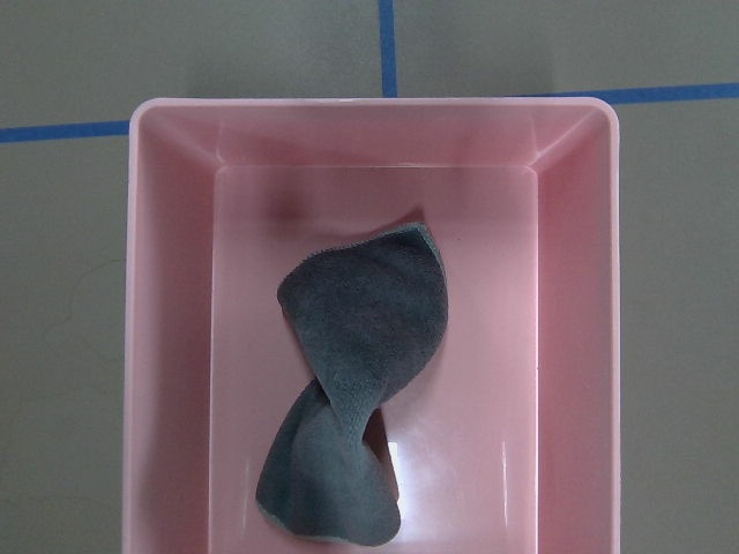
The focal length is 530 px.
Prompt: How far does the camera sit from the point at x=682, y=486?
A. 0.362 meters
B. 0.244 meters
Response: A

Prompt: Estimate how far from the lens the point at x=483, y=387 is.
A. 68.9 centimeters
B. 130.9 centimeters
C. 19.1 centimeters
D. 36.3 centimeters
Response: D

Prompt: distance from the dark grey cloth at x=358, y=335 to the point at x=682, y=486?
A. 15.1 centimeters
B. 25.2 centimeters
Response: B

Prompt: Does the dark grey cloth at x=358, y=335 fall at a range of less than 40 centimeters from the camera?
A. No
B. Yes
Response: B

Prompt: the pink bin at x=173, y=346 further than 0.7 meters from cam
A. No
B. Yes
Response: A

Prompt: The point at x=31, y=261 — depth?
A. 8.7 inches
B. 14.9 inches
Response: B

